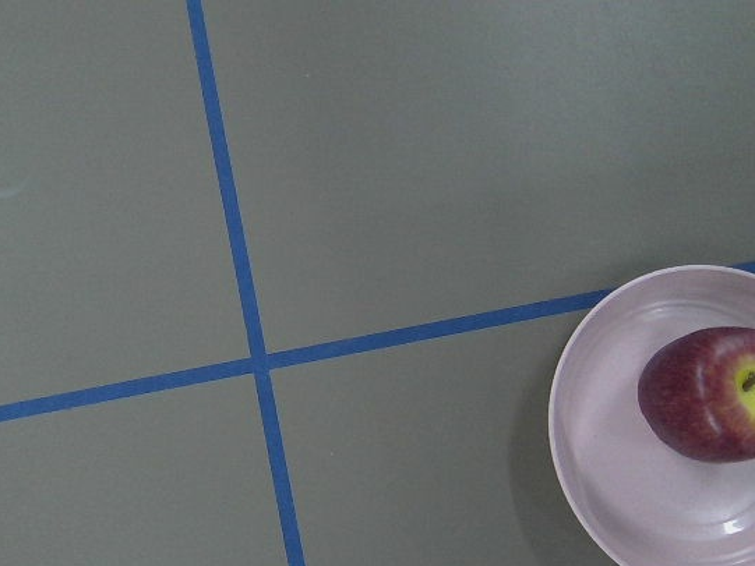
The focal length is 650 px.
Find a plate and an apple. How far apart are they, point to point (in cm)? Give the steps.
Plate: pixel (617, 474), depth ≈ 40.1 cm
Apple: pixel (704, 393), depth ≈ 34.3 cm
Offset in the image plane ≈ 5.8 cm
Depth offset = 40.1 − 34.3 = 5.8 cm
Total distance = √(offset in the image plane² + depth offset²) = √(5.8² + 5.8²) = 8.2 cm
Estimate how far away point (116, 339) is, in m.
0.414
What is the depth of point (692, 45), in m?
0.443
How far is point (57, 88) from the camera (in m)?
0.435
